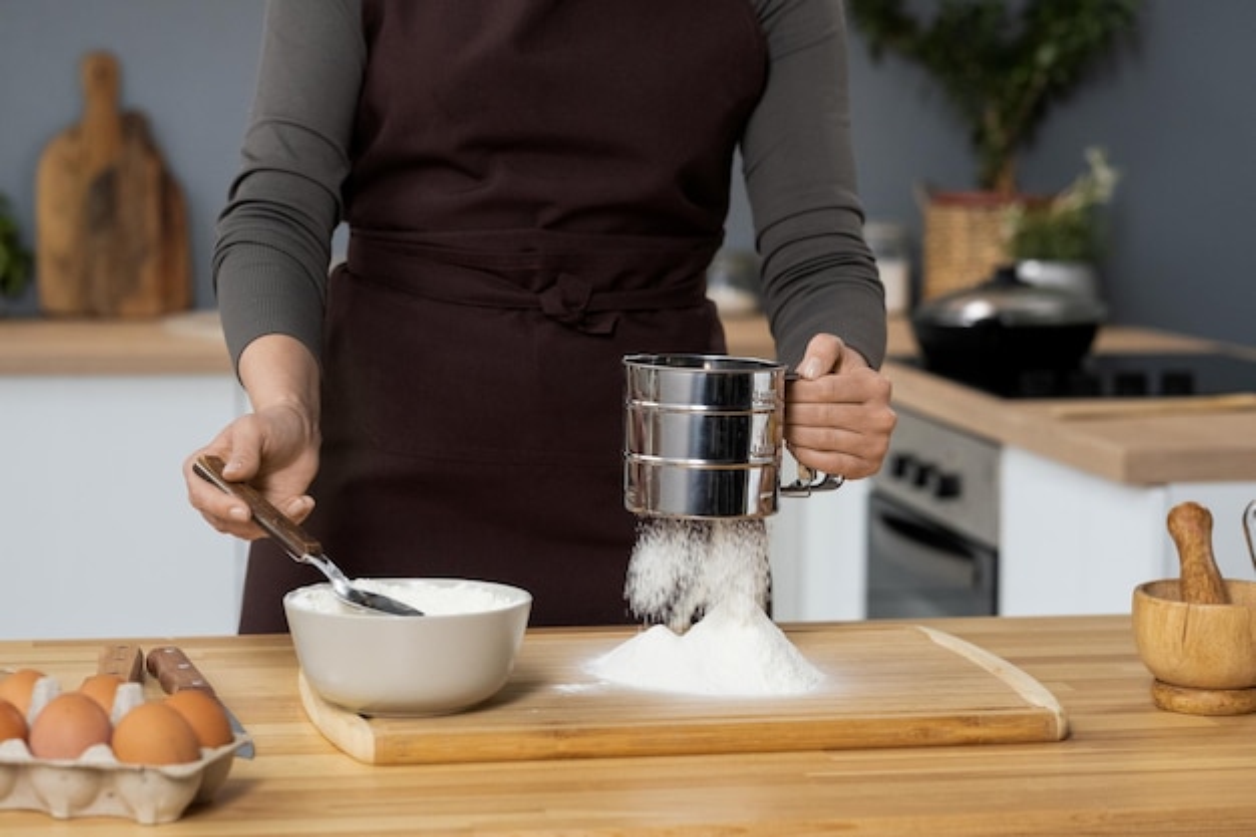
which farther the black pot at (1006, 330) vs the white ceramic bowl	The black pot
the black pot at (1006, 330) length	0.8 ft
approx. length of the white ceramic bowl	0.5 ft
